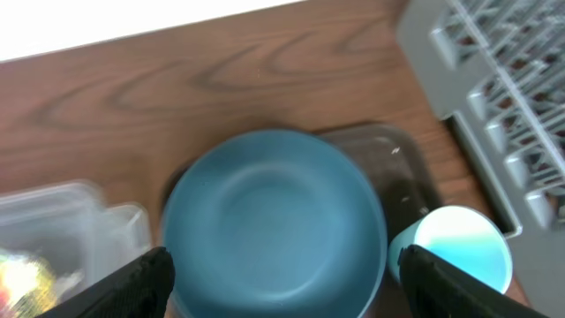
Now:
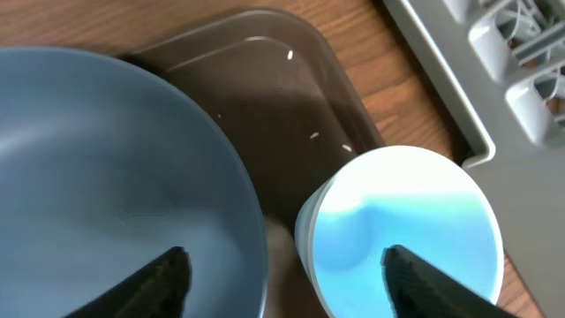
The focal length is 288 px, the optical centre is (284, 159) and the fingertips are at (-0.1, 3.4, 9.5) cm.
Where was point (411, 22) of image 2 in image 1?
[472, 145]
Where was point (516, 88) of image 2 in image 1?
[532, 193]
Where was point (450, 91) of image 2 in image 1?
[494, 189]
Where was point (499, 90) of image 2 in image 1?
[522, 193]
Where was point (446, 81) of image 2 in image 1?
[491, 183]
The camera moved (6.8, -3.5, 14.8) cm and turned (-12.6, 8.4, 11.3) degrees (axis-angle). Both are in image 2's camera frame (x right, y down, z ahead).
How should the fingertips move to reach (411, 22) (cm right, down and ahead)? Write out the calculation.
In image 1: (472, 145)
Lens distortion: small
With the camera's turn undone = (472, 145) rotated by (12.6, -8.4, -11.3) degrees = (412, 52)
Shift in y = 52 - 22 = 30 px
Pixels from centre = 52 - 159 = -107 px
Depth = (focal length · move down - pixels from centre · move ahead) / shift = (288 · (-3.5) - (-107) · 14.8) / 30 = (-1008 - (-1583.6)) / 30 = 575.6 / 30 = 19.2 cm
Right of the camera = (x - centre x) · depth / focal length = (411 - 284) · 19.2 / 288 = 8.5 cm
Down from the camera = (y - centre y) · depth / focal length = (22 - 159) · 19.2 / 288 = -9.1 cm
Offset = (right, down, depth) - fingertips = (8.5, -9.1, 19.2) - (-0.1, 3.4, 9.5) = (8.6, -12.5, 9.7) cm
Between the fingers? no
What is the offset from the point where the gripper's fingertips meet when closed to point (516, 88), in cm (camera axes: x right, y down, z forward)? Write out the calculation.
In image 1: (532, 193)
Lens distortion: too large to triangulate
Estimated depth ≈ 15.4 cm
Right of the camera ≈ 12.6 cm
Down from the camera ≈ -3.8 cm
Offset = (right, down, depth) - fingertips = (12.6, -3.8, 15.4) - (-0.1, 3.4, 9.5) = (12.7, -7.2, 5.9) cm
Between the fingers? no
